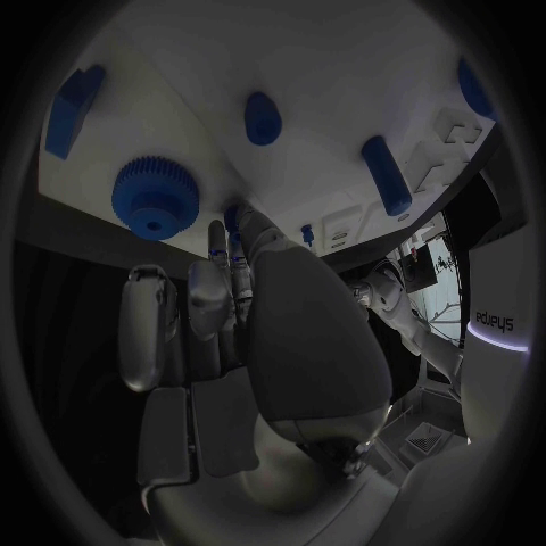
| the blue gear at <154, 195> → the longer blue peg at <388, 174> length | 0.13 m |
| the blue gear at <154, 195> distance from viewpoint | 0.07 m |
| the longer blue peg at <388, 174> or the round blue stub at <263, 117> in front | the round blue stub |
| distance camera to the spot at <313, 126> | 0.06 m |
